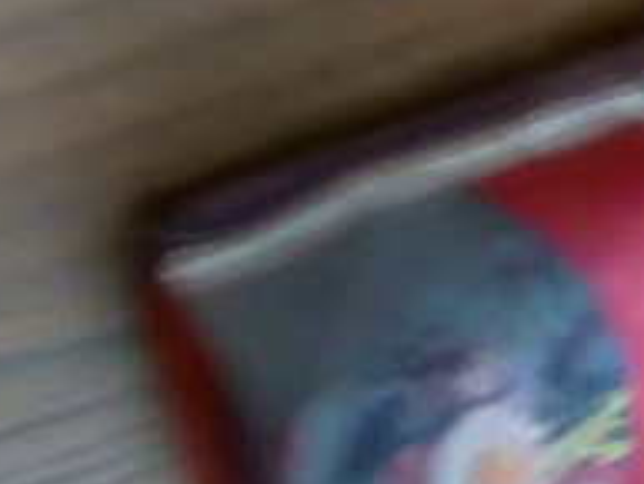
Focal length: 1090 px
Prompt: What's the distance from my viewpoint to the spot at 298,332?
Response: about 0.108 m

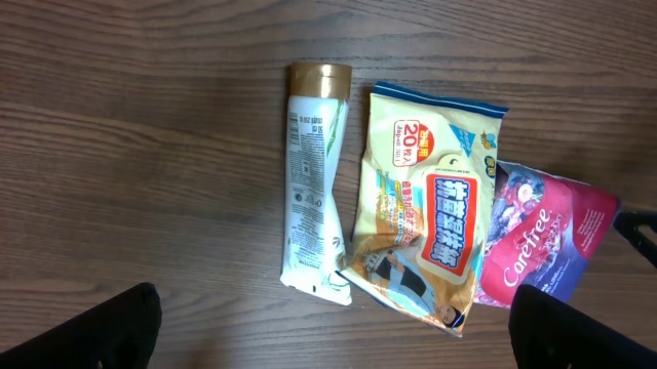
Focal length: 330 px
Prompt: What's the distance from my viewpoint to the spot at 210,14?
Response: about 0.267 m

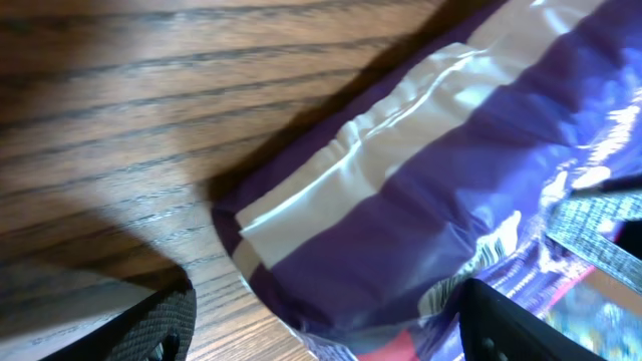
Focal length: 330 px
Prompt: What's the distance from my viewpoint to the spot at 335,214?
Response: about 0.085 m

